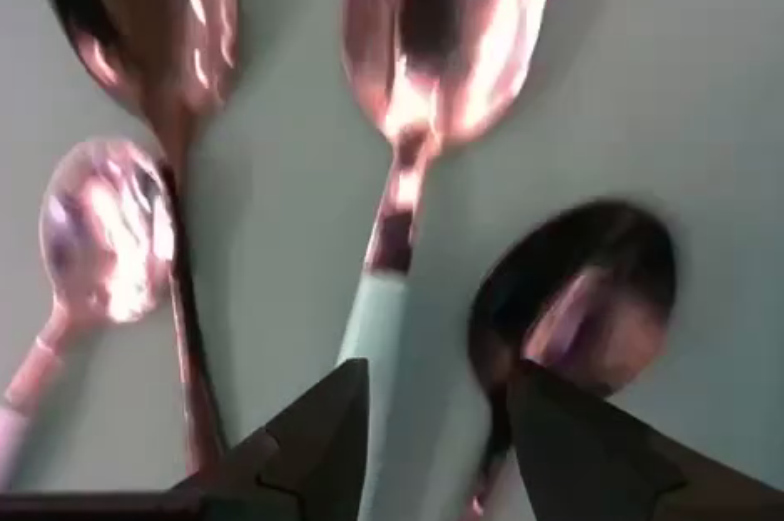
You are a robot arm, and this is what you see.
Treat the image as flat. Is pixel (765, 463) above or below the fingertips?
Below
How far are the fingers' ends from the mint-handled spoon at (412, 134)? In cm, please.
5cm
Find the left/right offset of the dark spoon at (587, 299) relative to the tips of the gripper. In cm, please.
Right by 3cm
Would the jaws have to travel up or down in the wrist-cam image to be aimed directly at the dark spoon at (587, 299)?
Up
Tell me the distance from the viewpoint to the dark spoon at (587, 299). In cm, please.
12cm
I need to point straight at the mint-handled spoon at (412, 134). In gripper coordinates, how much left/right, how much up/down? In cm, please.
Left by 1cm, then up by 5cm
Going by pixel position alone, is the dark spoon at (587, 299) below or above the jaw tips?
Above
